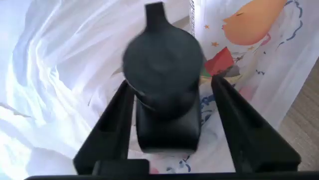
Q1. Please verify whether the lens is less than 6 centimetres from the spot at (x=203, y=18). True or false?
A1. false

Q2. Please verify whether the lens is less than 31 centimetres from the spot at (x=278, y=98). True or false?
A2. true

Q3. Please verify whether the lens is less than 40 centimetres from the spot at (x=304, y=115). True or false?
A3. true

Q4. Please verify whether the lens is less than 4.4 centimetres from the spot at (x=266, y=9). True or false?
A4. false

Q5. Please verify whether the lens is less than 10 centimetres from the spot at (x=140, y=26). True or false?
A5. false

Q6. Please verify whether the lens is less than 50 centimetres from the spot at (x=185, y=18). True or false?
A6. true

